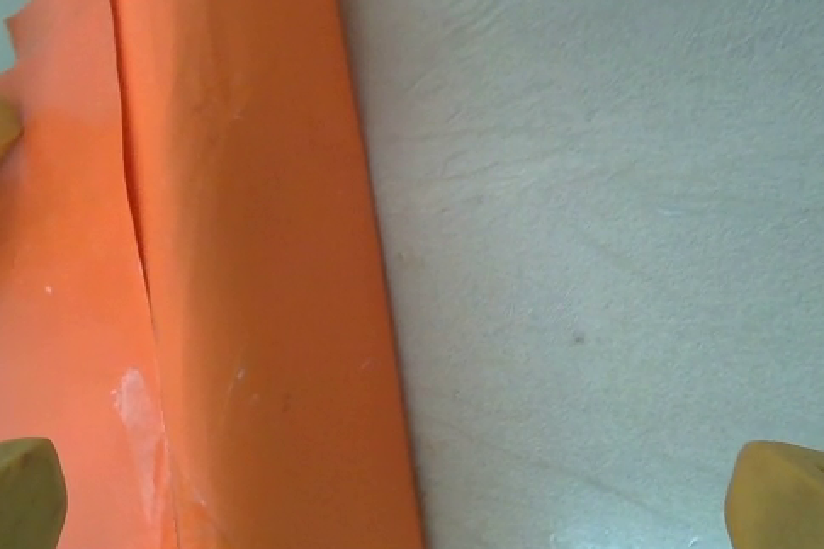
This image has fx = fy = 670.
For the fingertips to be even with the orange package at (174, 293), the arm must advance 6.5 centimeters.
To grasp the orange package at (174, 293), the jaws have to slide left.
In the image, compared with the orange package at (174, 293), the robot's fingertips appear lower.
